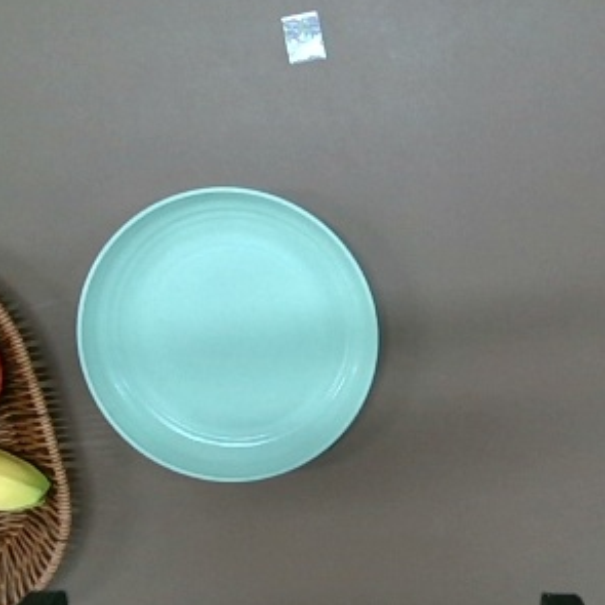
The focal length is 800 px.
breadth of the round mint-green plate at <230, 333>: 19.9cm
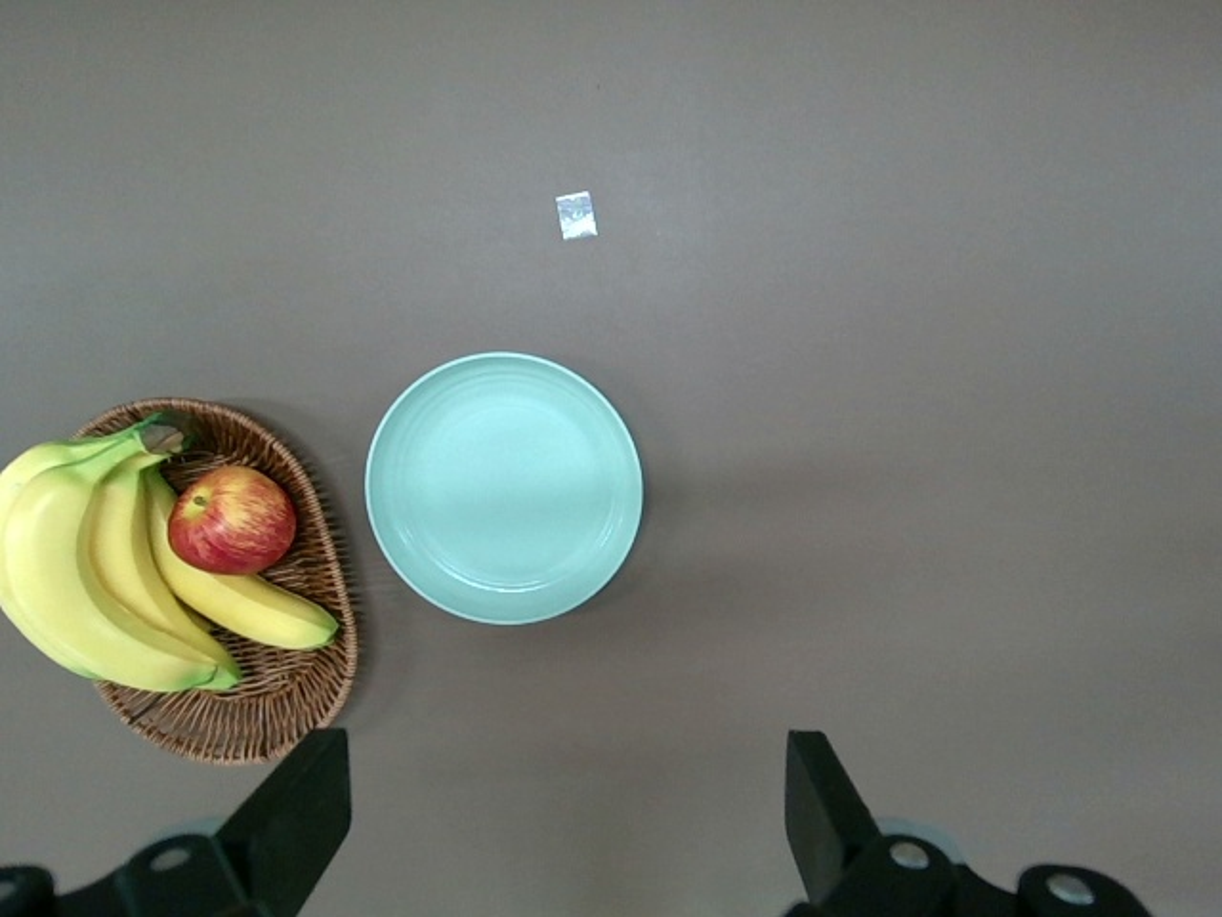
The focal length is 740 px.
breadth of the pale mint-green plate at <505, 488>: 19.9cm
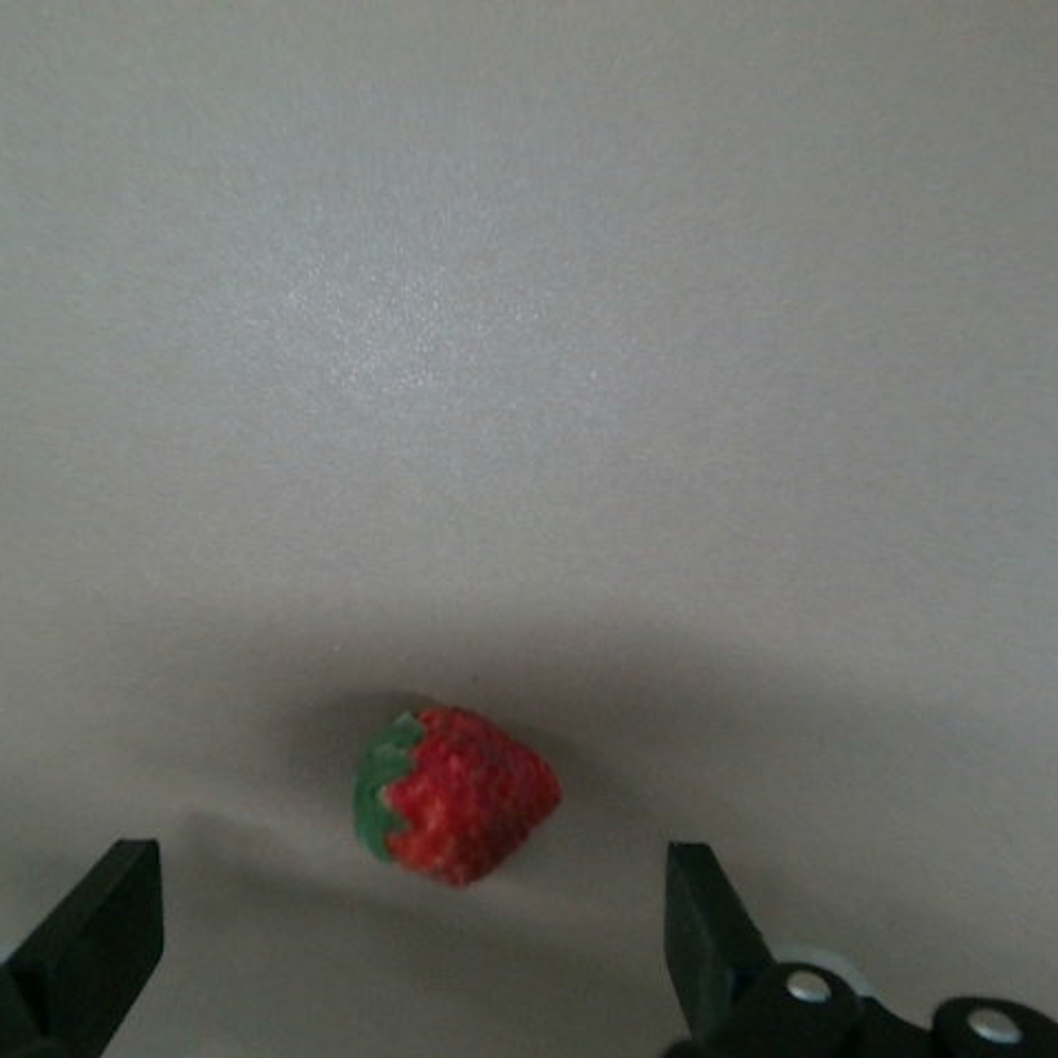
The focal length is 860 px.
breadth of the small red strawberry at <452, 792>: 3.3cm
